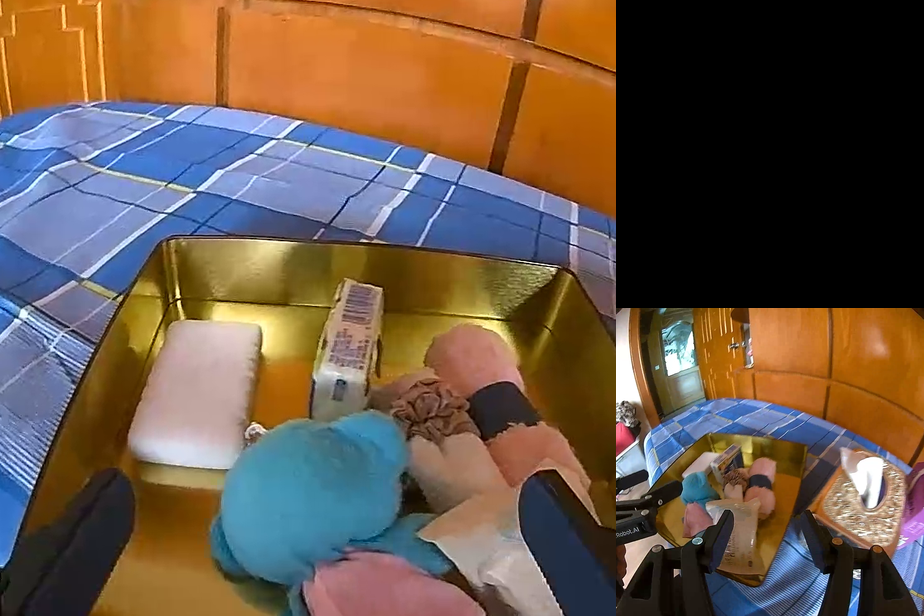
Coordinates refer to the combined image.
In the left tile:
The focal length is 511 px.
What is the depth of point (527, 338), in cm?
33.9
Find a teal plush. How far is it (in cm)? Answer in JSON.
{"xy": [322, 487], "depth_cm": 17.4}
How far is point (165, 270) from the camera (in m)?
0.316
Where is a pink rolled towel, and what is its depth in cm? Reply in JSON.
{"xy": [497, 404], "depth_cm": 24.4}
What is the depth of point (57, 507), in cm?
18.4
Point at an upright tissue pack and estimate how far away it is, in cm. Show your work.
Location: (349, 363)
Opposite edges: (318, 346), (378, 359)
Size in pixels = √((378 − 318)² + (359 − 346)²) = 61 px
Real size ≈ 2.8 cm
Depth = focal length × real size / size in pixels = 511 × 2.8 / 61 = 23.5 cm
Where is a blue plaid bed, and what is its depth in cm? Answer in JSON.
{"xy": [16, 214], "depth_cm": 41.6}
